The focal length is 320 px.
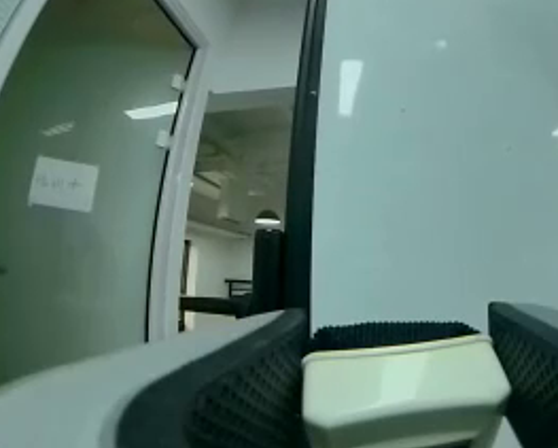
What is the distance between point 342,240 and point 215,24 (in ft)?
6.17

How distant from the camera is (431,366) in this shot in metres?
0.07

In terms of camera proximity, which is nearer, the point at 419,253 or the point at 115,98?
the point at 419,253

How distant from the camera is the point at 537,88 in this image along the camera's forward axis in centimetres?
20.6

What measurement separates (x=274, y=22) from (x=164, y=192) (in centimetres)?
114.5

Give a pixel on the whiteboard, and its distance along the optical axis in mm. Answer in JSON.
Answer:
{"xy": [552, 128], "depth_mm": 199}

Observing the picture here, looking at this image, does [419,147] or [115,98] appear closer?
[419,147]

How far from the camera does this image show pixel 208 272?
364.6 centimetres

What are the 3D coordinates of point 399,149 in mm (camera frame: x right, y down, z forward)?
(92, -57, 231)

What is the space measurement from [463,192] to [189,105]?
1.68 meters

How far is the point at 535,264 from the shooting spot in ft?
0.63

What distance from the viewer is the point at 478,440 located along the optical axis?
0.06 m

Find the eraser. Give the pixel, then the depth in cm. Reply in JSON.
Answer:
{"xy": [406, 438], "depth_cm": 6.6}

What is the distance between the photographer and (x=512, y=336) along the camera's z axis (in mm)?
69

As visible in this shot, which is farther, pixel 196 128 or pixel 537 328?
pixel 196 128

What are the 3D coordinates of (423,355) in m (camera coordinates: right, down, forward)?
(0.033, 0.034, 0.073)

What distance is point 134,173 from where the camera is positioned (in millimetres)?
1499

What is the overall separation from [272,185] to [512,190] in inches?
123.12

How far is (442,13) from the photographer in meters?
0.24
